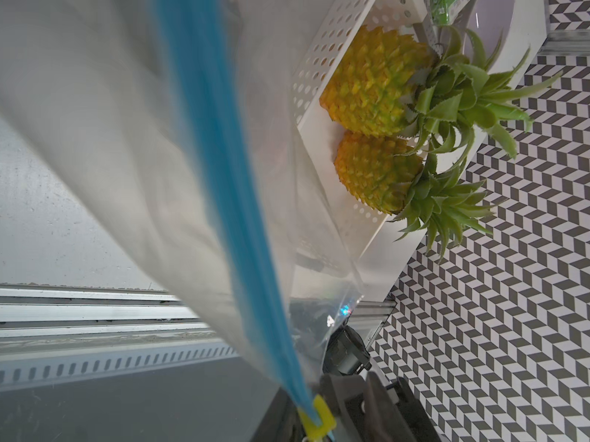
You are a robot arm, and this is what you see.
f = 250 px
How far is the surface at (263,420) from where the picture was taken? Measure in mm. Digits only. 65
Could you tell me how far apart the surface at (23,135) and the surface at (323,143) really are? Measure in mm. Digits only. 303
410 millimeters: is the surface at (472,171) farther than that from the camera? Write 1 for yes and 0 for no. 1
Find the distance between the surface at (263,420) and the surface at (78,250). Measure in mm. Digits only. 307
How far is the surface at (323,143) from where the picture was taken? Measure in mm. Digits only. 368
Report the depth value at the surface at (23,135). Measure in mm. Digits only. 217
